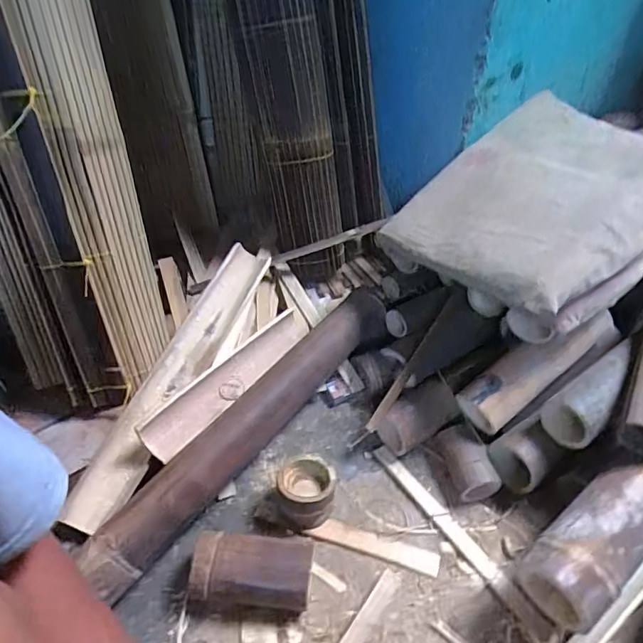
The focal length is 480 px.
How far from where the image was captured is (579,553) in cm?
48.6

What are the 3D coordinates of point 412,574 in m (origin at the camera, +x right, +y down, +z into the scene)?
(0.112, 0.312, 0.594)

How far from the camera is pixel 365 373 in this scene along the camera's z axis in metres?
0.774

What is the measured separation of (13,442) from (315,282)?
2.268ft

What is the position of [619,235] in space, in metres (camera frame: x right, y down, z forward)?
(0.368, -0.107, 0.593)

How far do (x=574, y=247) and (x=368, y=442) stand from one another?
39.1cm

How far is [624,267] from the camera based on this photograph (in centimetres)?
59.4

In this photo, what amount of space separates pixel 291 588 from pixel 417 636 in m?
0.159

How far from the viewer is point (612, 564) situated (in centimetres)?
48.3

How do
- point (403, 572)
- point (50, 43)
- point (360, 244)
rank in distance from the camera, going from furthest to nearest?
point (360, 244), point (403, 572), point (50, 43)

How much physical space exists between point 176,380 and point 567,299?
1.718 feet

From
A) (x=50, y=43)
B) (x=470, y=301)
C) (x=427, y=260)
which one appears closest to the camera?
(x=50, y=43)

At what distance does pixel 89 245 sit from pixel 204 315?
19.7cm

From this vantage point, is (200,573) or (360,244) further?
(360,244)

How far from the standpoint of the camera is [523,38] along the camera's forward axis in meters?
0.761

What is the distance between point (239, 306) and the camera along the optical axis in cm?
79.2

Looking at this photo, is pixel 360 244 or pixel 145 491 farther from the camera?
pixel 360 244

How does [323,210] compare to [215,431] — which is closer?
[215,431]

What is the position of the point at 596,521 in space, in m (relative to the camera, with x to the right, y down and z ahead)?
(0.290, 0.210, 0.507)

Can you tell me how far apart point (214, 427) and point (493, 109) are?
664mm

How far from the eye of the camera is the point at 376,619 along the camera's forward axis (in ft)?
1.830

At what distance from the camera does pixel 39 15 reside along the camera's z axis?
515 mm

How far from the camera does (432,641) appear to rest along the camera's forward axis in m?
0.549
